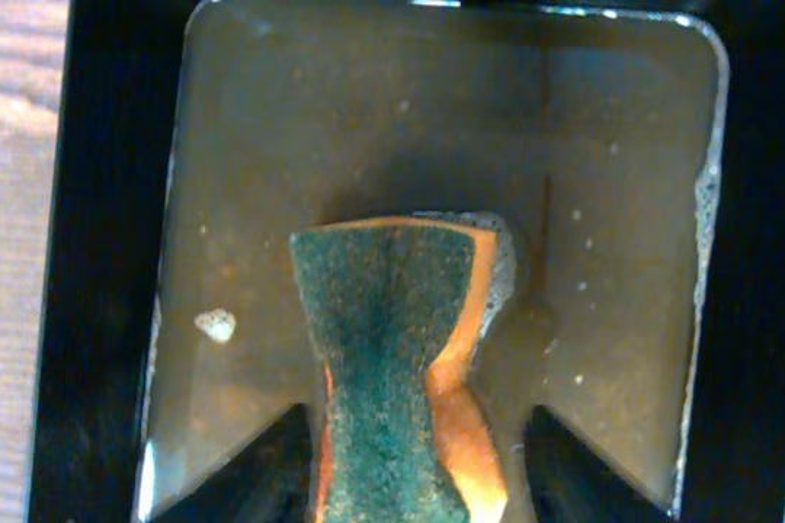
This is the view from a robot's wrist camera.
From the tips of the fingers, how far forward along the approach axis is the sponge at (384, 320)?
About 1.9 centimeters along the axis.

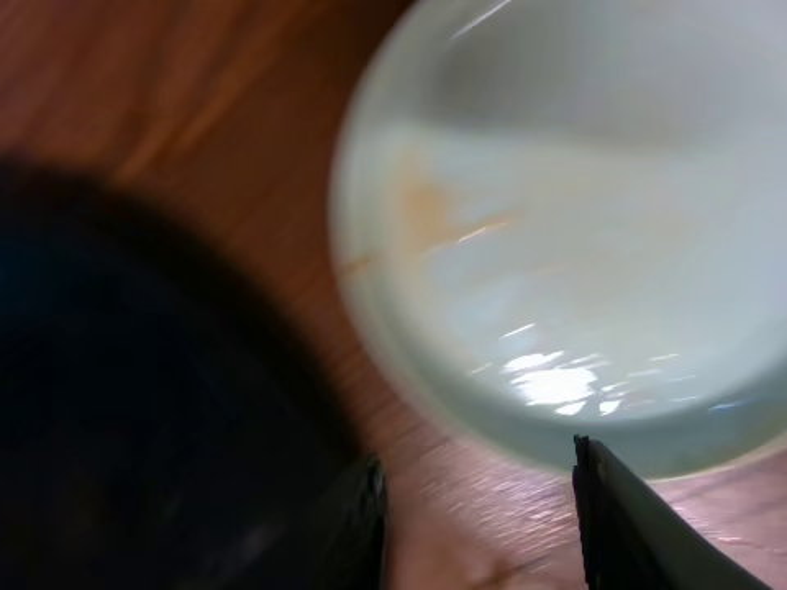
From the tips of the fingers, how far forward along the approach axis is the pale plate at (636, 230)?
About 11.5 centimeters along the axis.

